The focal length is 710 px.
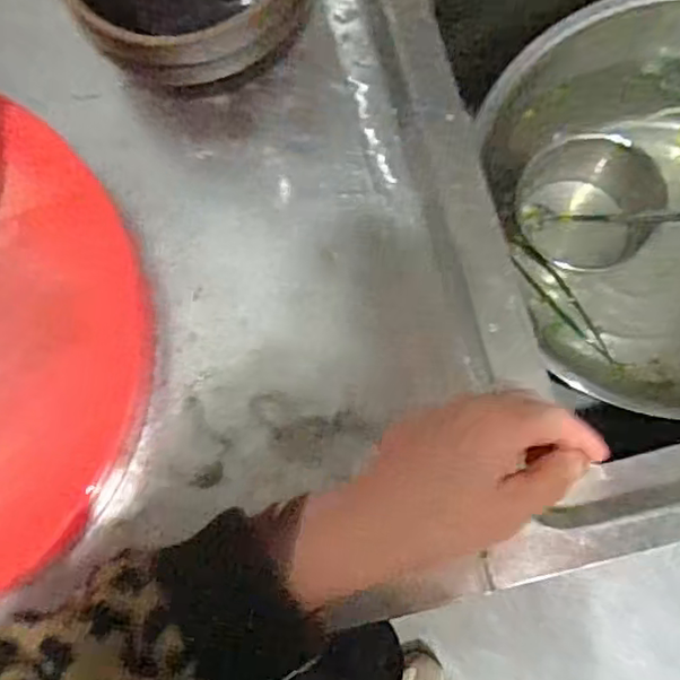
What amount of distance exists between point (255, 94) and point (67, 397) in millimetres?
266

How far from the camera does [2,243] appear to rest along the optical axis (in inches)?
19.79

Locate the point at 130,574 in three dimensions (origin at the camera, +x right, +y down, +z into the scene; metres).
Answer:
(-0.098, 0.109, 0.313)

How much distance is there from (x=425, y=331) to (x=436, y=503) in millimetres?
216

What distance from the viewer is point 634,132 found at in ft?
2.531

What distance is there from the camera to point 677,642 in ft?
3.651

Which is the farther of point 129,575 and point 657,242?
point 657,242

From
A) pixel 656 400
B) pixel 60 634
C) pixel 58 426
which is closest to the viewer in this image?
pixel 60 634

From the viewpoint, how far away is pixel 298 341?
0.523 metres

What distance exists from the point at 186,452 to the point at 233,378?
0.063 meters

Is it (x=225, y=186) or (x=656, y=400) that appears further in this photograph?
(x=656, y=400)

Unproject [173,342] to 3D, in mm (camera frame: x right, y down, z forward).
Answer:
(-124, 4, 521)

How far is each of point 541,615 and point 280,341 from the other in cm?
89.6

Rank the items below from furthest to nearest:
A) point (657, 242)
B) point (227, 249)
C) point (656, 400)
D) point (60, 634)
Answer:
point (657, 242) → point (656, 400) → point (227, 249) → point (60, 634)

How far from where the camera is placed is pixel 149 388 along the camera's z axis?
0.513 meters

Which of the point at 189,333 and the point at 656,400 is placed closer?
the point at 189,333

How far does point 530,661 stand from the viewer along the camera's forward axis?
3.846 ft

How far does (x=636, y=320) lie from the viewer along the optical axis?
29.02 inches

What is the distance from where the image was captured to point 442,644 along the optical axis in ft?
3.901

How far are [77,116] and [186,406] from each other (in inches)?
9.67

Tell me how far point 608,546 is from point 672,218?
0.371m

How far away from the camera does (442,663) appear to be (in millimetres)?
1182

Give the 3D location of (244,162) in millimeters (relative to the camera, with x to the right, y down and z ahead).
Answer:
(-74, -129, 554)
